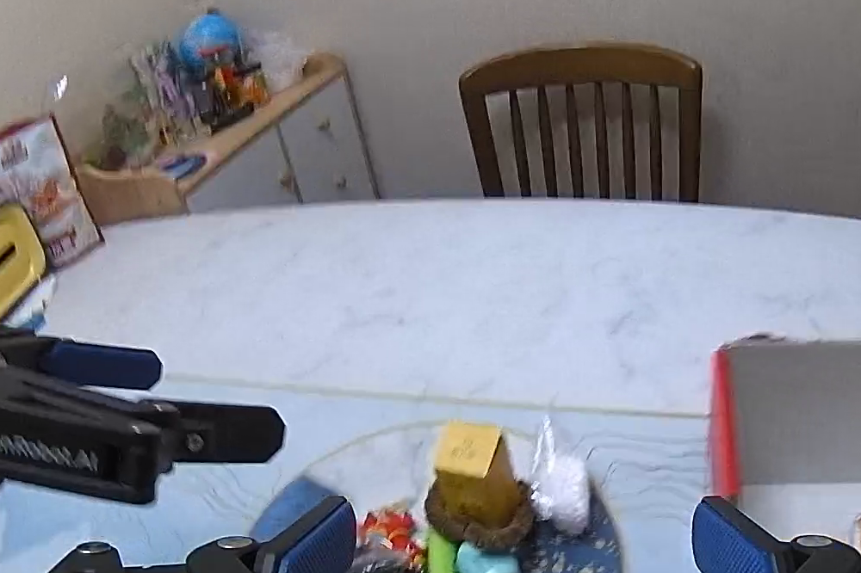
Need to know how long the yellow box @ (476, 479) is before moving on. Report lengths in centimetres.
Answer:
6.2 centimetres.
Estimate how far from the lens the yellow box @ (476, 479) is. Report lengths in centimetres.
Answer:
32.4 centimetres.
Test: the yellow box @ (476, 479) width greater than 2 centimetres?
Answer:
Yes.
